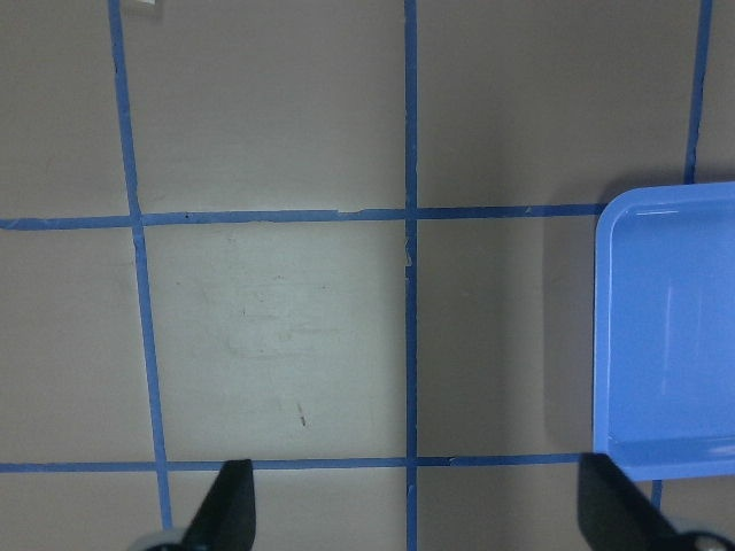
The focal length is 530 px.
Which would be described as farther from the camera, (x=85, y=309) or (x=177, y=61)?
(x=85, y=309)

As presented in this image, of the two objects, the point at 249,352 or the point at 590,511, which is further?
the point at 249,352

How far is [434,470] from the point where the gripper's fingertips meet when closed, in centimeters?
37.9

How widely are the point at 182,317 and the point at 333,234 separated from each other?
0.516 feet

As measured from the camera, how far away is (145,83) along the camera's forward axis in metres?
0.444

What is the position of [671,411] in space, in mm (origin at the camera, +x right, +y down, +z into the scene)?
(284, 127, 502)

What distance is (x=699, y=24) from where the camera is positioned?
436 millimetres

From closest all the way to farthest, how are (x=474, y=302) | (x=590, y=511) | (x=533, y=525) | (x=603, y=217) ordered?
(x=590, y=511) < (x=603, y=217) < (x=474, y=302) < (x=533, y=525)

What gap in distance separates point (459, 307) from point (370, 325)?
0.272 ft

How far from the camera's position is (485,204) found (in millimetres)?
464

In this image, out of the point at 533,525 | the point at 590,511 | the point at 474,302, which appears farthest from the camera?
the point at 533,525

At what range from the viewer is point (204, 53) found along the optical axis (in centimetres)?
44.0

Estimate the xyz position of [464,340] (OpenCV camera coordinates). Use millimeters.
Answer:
(86, 57, 488)

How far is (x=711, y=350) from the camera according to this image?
1.609 ft

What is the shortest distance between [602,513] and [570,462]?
1.389ft

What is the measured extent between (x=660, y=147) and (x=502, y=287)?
0.586 ft

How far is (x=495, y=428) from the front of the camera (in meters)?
0.505

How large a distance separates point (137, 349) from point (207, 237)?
12.5 cm

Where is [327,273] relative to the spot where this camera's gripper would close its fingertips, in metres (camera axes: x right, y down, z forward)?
(-0.051, -0.061, 0.315)

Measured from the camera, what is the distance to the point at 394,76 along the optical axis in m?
0.444

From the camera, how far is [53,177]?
18.06 inches

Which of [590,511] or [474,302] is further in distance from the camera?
[474,302]

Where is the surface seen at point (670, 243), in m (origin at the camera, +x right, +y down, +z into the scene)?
(0.265, -0.030, 0.471)

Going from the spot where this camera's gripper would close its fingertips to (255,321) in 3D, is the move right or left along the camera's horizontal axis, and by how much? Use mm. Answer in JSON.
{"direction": "left", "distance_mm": 117}

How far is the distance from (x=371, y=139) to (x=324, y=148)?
0.041 m

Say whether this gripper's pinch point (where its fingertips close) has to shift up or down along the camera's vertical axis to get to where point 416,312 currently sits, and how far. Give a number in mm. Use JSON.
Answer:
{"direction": "up", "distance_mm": 26}

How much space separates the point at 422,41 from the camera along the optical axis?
1.438 feet
